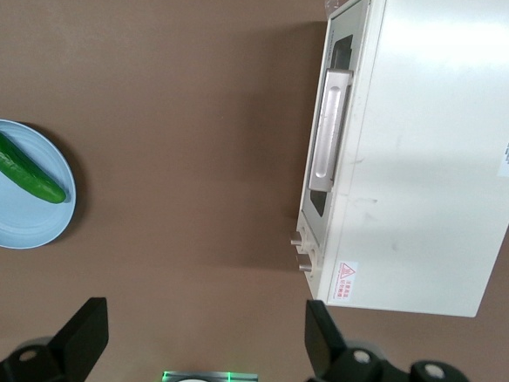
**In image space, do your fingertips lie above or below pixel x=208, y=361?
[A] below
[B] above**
B

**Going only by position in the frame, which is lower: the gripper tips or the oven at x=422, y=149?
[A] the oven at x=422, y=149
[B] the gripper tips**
B

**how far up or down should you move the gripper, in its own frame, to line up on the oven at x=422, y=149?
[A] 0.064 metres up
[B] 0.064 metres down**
A

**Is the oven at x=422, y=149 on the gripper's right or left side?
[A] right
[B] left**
A

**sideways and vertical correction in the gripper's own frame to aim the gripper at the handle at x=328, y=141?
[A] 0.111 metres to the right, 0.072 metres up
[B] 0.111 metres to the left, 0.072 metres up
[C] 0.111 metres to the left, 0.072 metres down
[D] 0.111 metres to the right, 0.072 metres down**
A

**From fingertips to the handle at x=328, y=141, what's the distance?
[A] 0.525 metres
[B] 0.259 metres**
B

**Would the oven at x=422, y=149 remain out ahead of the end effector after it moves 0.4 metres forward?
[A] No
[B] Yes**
A

